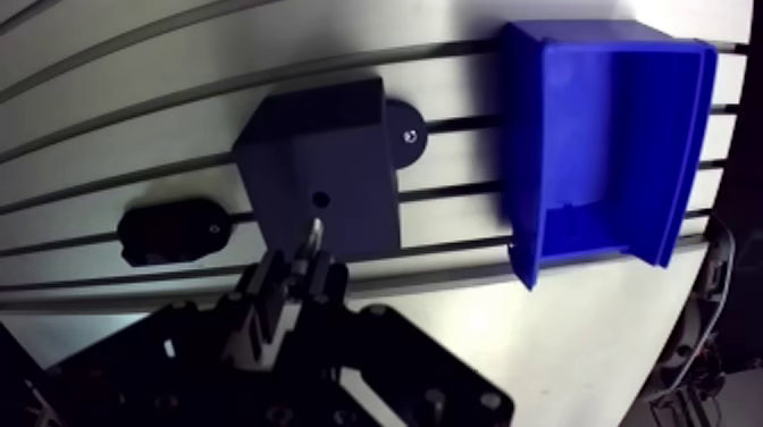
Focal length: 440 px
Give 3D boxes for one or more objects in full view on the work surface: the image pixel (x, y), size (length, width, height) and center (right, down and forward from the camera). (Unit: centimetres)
blue plastic bin: [603, 123], [16.2, 10.9, 7.2], [13.0, -3.4, 23.7] cm

